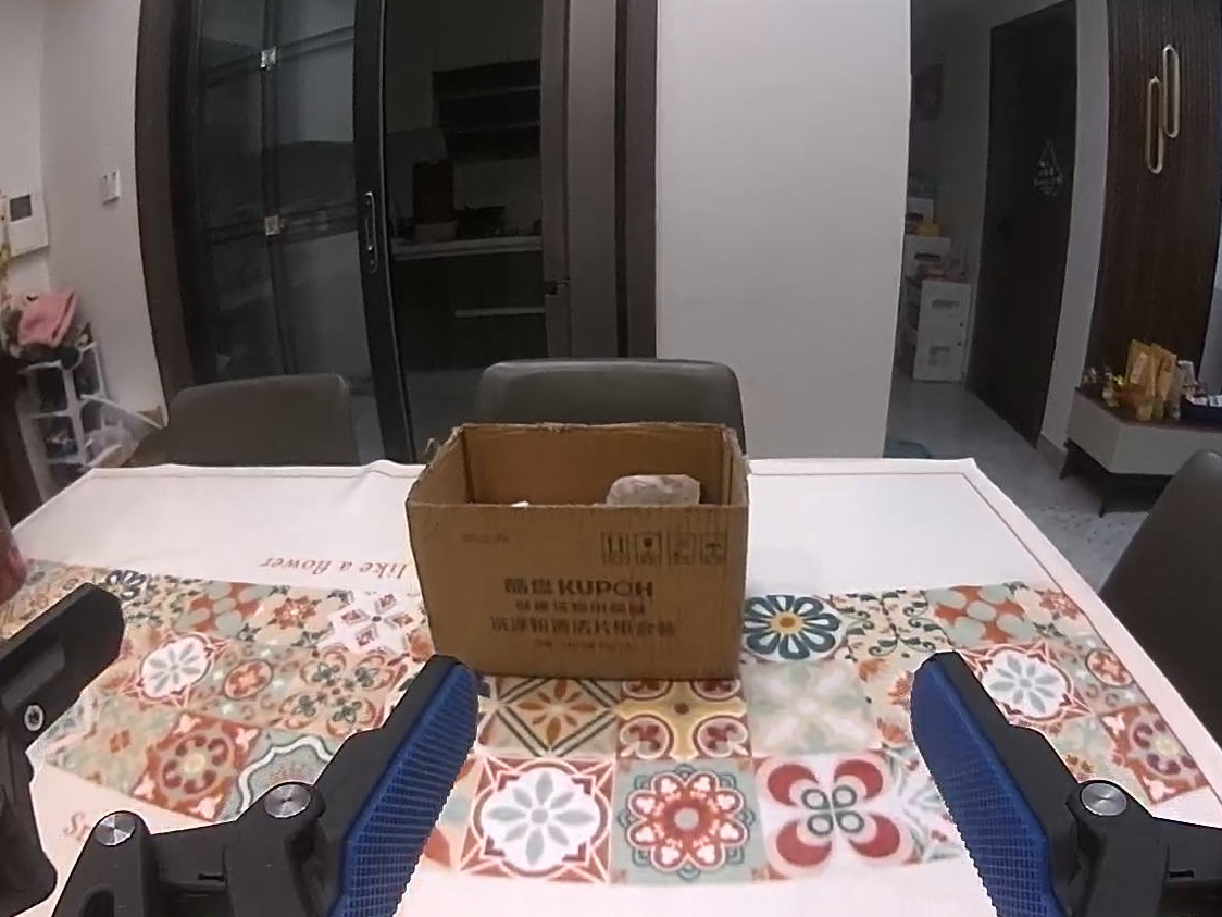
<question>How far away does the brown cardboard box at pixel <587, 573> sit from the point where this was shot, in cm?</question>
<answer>The brown cardboard box at pixel <587, 573> appears at a camera distance of 44.2 cm.</answer>
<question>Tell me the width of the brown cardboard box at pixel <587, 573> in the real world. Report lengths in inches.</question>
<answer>The physical width of the brown cardboard box at pixel <587, 573> comes out to 9.1 in.</answer>
